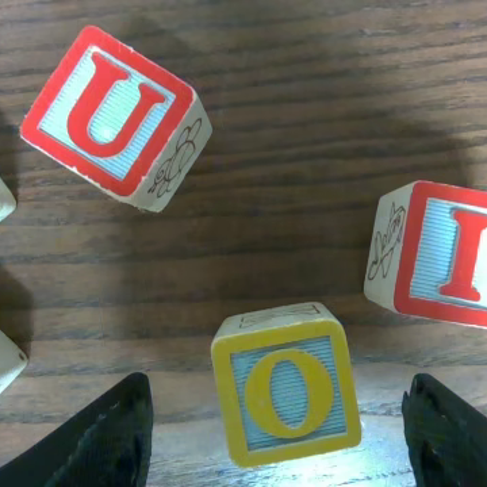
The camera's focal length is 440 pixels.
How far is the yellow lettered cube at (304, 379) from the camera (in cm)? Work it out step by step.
Physical span ~ 2.9 cm
Opposite edges: (219, 395), (351, 371)
Span in the image = sqrt((351 - 219)**2 + (395 - 371)**2) = 134 px
Depth = focal length * physical span / span in the image = 440 * 2.9 / 134 = 9.5 cm
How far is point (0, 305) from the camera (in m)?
0.125
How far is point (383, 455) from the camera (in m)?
0.127
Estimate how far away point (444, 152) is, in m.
0.128
